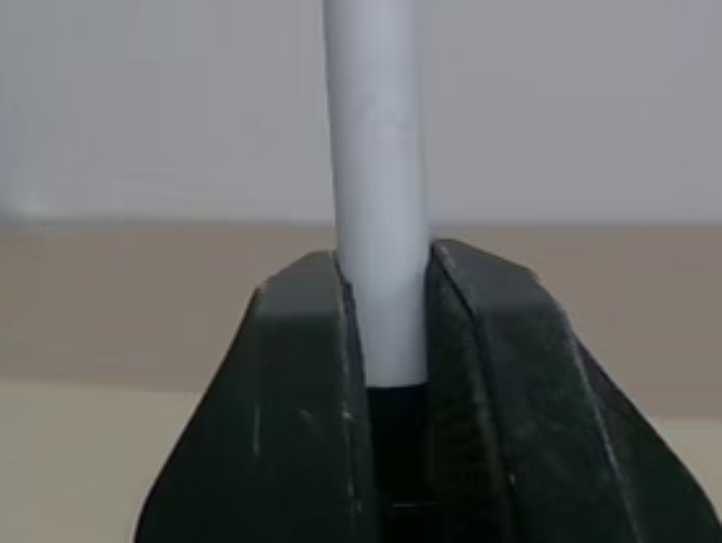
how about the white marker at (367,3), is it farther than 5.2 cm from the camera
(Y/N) Y.
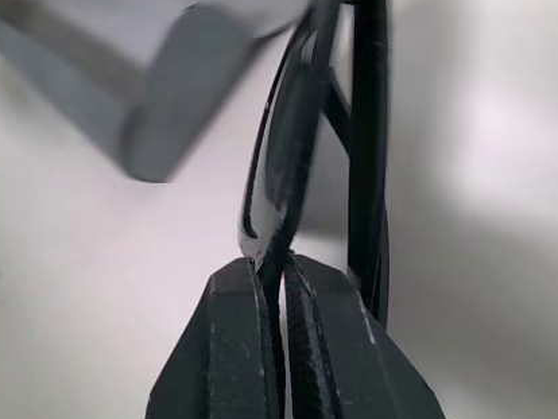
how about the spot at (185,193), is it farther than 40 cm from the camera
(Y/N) N.
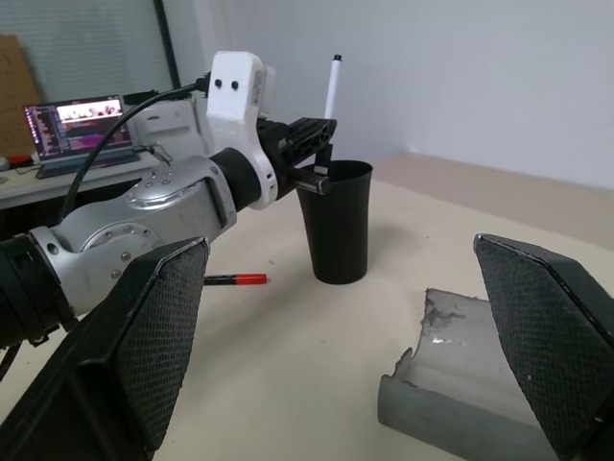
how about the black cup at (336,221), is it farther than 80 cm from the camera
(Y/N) N.
